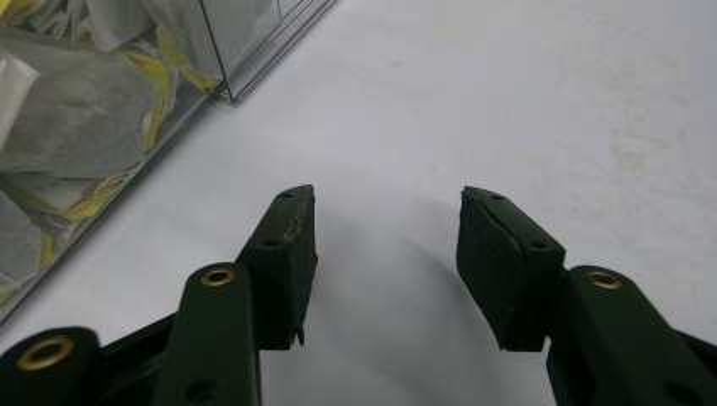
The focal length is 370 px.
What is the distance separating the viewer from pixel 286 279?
6.9 cm

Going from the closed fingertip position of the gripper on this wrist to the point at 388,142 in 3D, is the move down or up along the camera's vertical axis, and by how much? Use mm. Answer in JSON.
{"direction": "up", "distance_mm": 29}

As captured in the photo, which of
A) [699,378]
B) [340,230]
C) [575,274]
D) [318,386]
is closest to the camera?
[699,378]

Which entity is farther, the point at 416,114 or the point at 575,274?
the point at 416,114

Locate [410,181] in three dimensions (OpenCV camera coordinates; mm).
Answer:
(19, -7, 132)

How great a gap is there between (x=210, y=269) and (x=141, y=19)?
0.286 ft

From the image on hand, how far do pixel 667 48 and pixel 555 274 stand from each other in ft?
0.610

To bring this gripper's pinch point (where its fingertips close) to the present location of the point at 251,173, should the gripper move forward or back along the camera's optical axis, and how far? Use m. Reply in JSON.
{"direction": "forward", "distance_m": 0.019}

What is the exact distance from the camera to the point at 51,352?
0.051 m

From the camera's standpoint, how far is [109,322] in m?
0.102

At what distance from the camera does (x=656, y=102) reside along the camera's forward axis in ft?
0.520

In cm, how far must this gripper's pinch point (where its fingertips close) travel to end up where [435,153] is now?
4.2

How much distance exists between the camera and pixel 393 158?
0.137 metres

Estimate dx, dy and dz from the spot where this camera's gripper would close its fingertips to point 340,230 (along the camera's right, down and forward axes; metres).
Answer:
(-0.014, 0.003, 0.008)

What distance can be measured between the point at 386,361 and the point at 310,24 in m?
0.155

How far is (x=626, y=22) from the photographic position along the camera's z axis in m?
0.192

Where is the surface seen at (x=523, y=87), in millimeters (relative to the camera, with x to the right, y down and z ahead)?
(73, -51, 161)

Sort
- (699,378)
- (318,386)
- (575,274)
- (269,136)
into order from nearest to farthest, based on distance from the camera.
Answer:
(699,378)
(575,274)
(318,386)
(269,136)

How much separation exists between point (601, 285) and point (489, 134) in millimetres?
92

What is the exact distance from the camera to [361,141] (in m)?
0.141

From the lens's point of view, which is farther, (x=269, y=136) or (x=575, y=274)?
(x=269, y=136)

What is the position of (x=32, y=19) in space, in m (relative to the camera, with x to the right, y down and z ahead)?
(-0.076, -0.043, 0.086)

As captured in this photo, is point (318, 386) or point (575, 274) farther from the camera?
point (318, 386)

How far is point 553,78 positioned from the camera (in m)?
0.165

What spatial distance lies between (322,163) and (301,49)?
0.220 ft

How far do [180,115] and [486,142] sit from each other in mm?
114

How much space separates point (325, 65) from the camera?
0.165m
